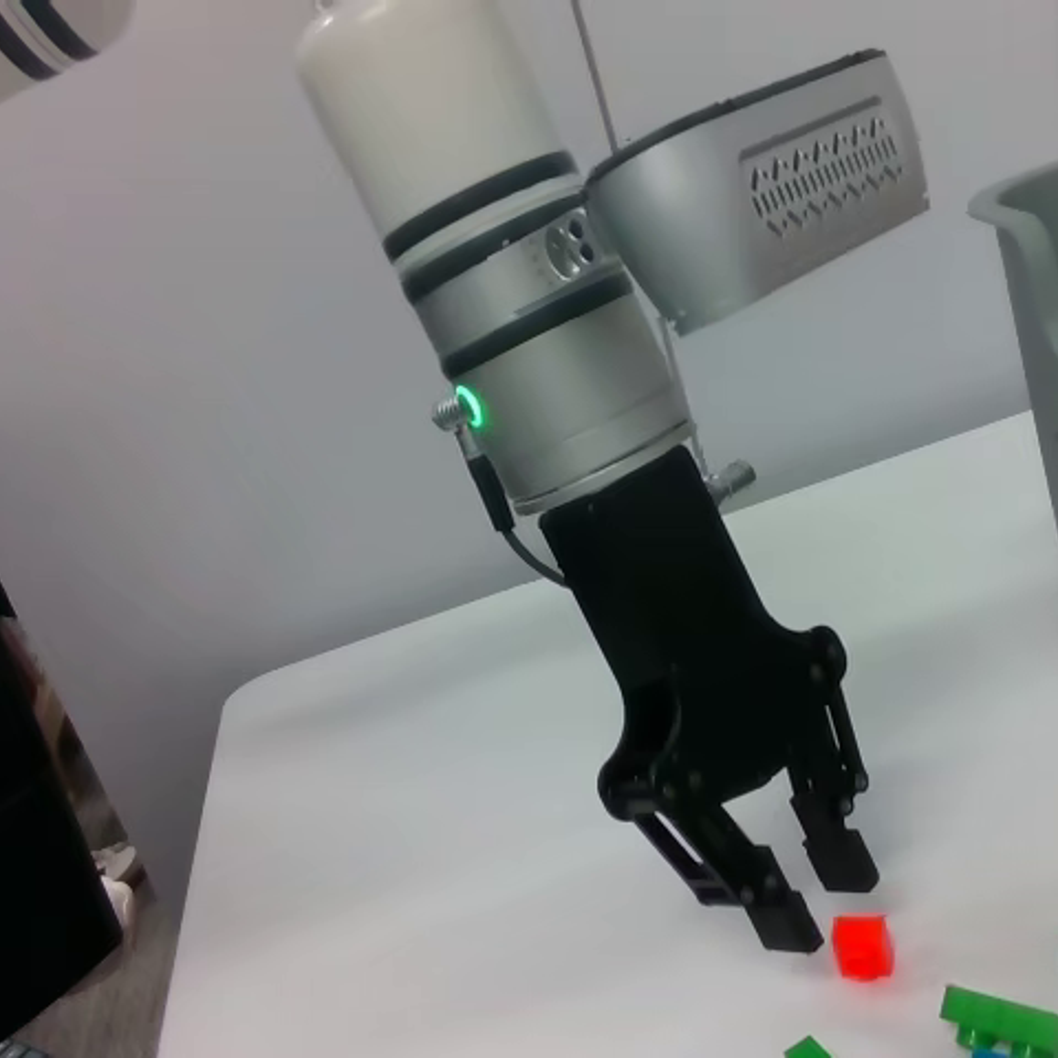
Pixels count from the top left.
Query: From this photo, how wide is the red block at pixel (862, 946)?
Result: Maybe 1.7 centimeters.
